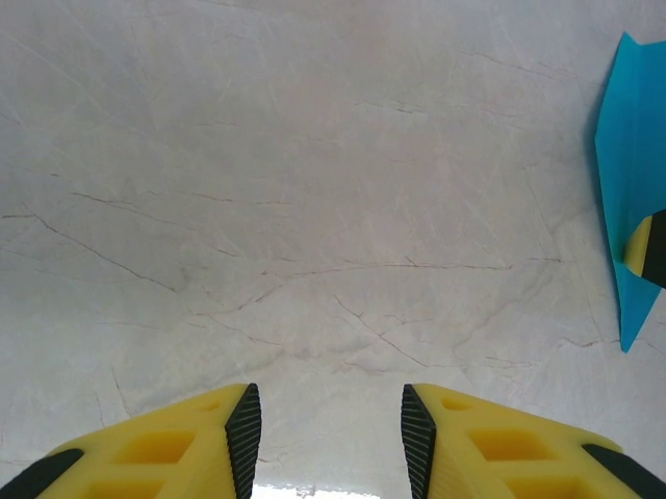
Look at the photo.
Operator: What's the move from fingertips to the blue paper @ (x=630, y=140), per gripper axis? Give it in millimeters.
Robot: 196 mm right, 22 mm up and 198 mm forward in the gripper frame.
